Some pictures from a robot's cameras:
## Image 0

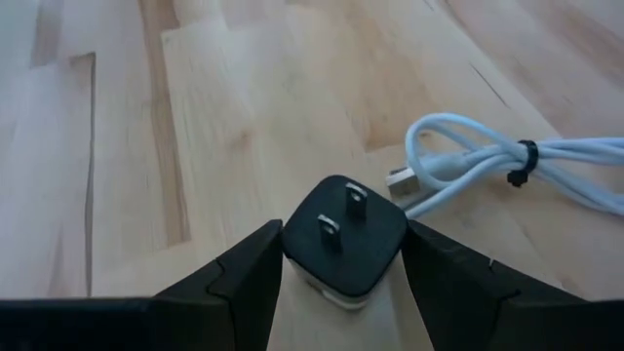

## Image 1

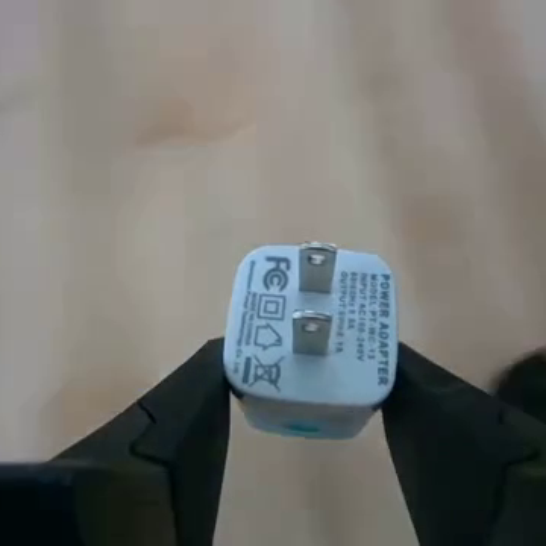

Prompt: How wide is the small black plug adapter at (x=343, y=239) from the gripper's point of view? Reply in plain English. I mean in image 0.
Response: I'd estimate 0.032 metres.

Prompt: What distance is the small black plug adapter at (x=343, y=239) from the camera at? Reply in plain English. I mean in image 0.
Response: 0.092 metres from the camera.

